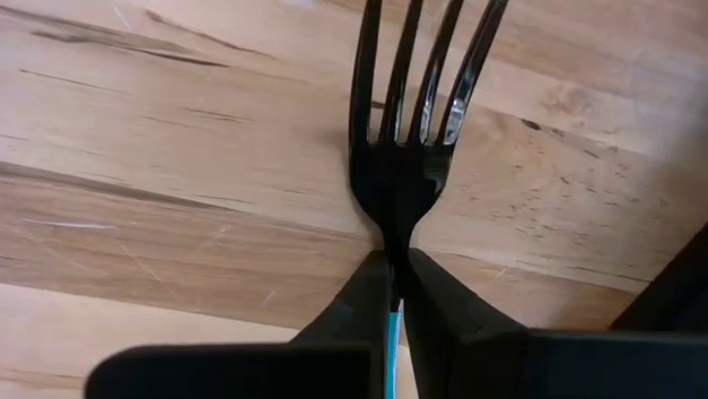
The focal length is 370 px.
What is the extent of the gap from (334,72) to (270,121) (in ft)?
0.063

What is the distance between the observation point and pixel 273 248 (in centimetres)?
10.8

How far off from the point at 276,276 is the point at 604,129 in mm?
99

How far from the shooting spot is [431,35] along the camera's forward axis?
0.263ft

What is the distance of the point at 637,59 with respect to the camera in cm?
8.2

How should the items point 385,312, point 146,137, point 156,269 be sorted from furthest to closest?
point 156,269 → point 146,137 → point 385,312

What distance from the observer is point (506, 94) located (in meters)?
0.086

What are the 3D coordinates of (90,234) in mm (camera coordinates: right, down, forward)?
(-74, 10, 103)

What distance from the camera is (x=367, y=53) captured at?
0.081 metres

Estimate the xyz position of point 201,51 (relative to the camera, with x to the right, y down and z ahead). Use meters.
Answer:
(-0.033, -0.032, 0.079)

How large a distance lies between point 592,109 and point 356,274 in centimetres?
7.0

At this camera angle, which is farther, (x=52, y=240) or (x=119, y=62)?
(x=52, y=240)

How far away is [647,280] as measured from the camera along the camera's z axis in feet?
0.389

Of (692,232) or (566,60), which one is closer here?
(566,60)

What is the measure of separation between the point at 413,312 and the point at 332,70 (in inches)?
2.25

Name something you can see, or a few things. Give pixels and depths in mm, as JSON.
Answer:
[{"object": "tines", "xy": [434, 69], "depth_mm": 83}, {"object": "fork", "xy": [401, 178], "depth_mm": 94}]

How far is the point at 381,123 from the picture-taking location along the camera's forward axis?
8.9 centimetres

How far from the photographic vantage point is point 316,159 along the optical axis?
9.3 cm
